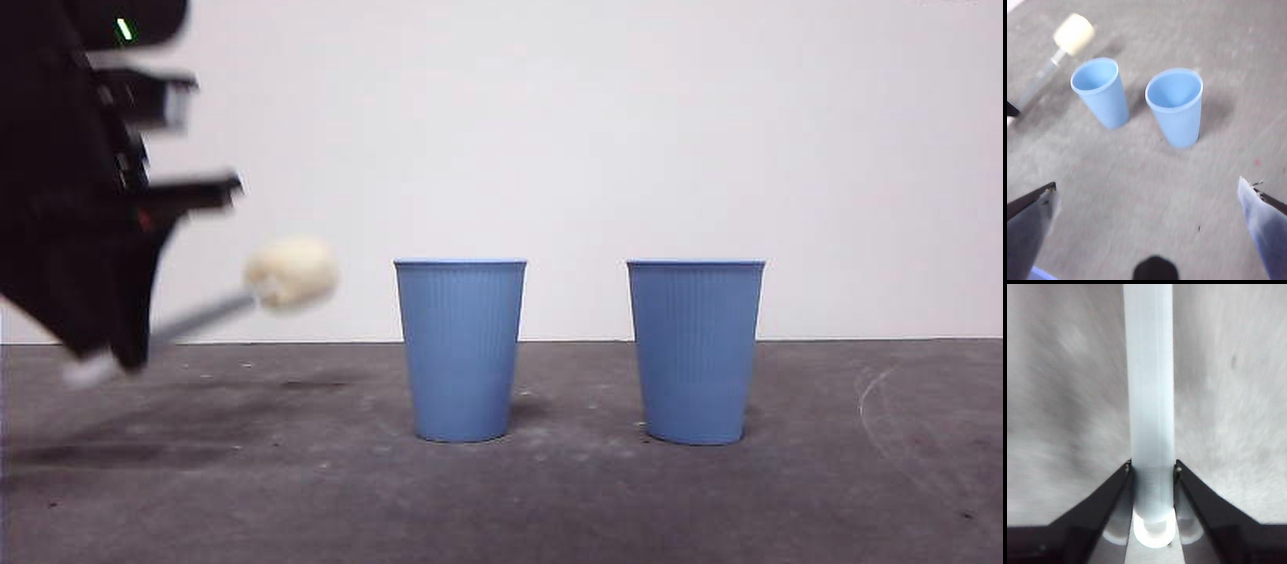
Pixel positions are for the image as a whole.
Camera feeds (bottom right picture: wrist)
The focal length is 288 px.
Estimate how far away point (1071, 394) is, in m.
0.185
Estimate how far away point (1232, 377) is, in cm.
19.0
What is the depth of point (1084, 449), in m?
0.186
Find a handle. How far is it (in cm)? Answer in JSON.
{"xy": [1148, 386], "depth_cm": 11.0}
